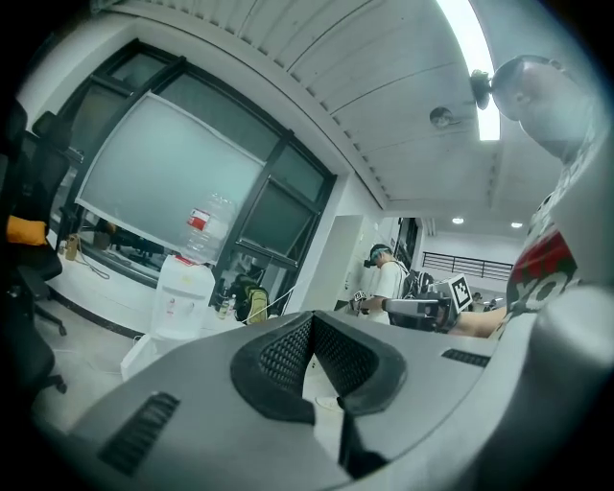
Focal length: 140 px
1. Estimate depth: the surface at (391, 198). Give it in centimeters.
242.1 cm
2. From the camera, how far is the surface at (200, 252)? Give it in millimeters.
695 mm
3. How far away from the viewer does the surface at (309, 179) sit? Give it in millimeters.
1962 mm
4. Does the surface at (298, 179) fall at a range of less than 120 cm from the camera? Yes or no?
No
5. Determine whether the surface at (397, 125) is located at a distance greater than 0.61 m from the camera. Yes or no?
Yes
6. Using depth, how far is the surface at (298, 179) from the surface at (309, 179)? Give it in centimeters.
18.5 cm
